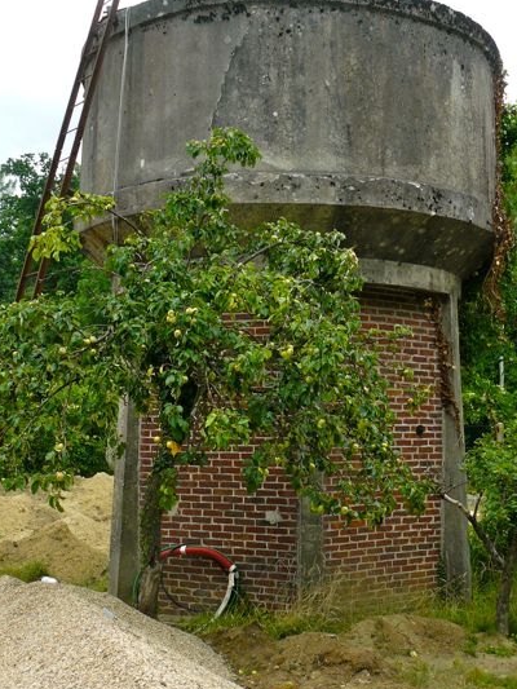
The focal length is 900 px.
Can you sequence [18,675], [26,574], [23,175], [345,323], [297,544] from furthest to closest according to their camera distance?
[23,175]
[26,574]
[297,544]
[345,323]
[18,675]

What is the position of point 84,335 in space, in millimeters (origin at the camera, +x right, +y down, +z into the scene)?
(-1070, -56, 5531)

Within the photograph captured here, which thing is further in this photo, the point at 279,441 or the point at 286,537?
the point at 286,537

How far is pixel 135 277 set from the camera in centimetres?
578

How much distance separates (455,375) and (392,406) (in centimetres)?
94

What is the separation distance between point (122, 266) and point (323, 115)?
2876 mm

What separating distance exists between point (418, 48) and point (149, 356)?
435 centimetres

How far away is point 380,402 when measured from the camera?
659cm

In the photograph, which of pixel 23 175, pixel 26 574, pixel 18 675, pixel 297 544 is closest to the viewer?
pixel 18 675

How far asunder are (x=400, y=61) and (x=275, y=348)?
151 inches

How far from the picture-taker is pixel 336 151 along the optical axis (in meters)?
7.85

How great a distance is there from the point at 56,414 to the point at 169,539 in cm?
293

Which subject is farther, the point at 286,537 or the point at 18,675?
the point at 286,537

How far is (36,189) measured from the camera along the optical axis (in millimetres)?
27358

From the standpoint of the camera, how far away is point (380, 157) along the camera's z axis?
798cm

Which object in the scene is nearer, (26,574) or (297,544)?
(297,544)

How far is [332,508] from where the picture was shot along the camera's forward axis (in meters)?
6.10

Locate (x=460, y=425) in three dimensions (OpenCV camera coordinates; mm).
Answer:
(1995, 803, 8907)

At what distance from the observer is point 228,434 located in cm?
506

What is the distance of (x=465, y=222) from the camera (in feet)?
27.5

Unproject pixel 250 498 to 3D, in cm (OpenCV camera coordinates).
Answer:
(-8, 137, 802)

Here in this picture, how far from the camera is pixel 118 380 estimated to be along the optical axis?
5514 millimetres

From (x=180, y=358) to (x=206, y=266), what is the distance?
1.10 meters
